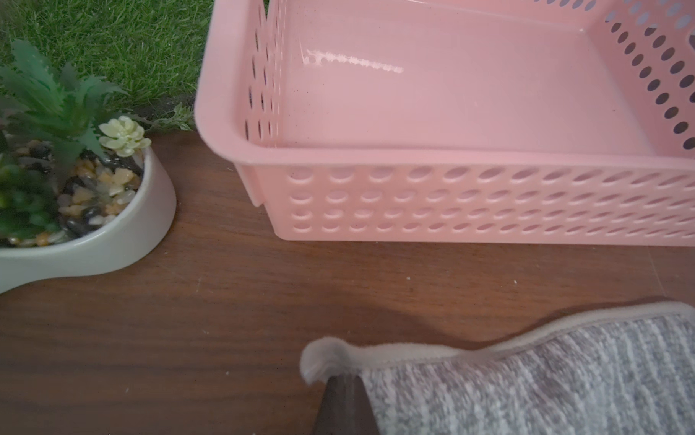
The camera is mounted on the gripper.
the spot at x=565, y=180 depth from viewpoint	11 cm
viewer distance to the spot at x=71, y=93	11 cm
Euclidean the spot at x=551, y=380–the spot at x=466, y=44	26 cm
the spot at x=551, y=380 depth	13 cm
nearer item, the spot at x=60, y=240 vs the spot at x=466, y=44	The spot at x=60, y=240
